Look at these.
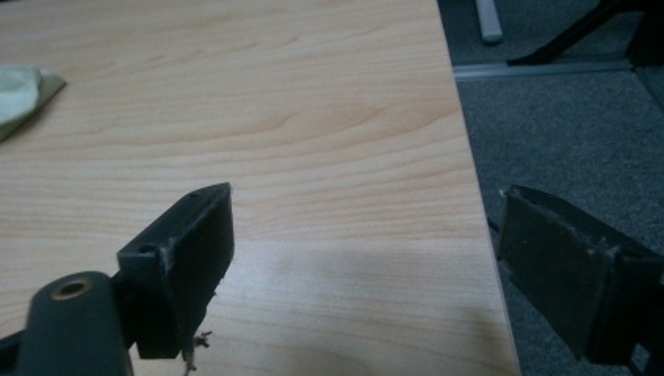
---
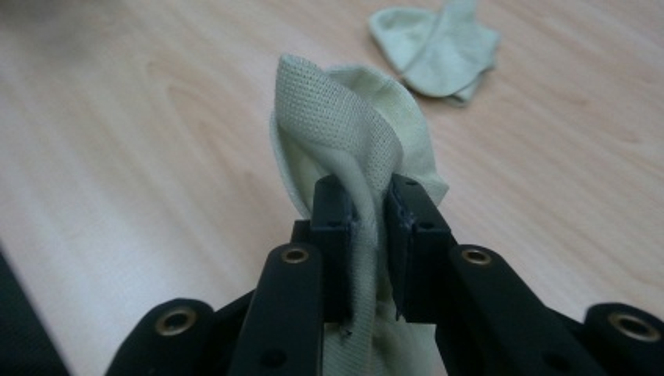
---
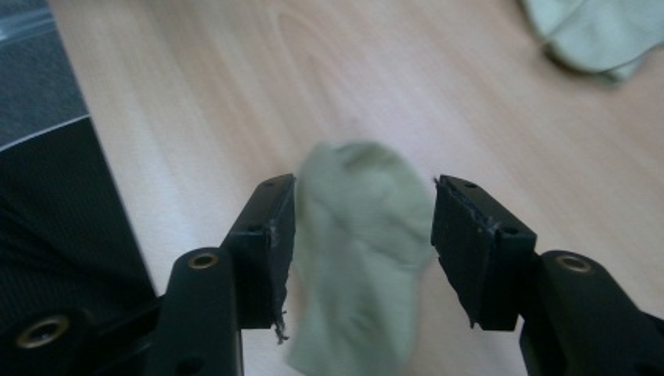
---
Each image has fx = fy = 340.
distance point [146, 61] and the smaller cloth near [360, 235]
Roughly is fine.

16 centimetres

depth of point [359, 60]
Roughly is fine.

21 centimetres

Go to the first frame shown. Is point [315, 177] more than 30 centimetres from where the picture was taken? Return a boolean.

false

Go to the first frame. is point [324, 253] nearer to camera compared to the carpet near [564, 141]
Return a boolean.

true

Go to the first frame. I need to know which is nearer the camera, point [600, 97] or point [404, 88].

point [404, 88]

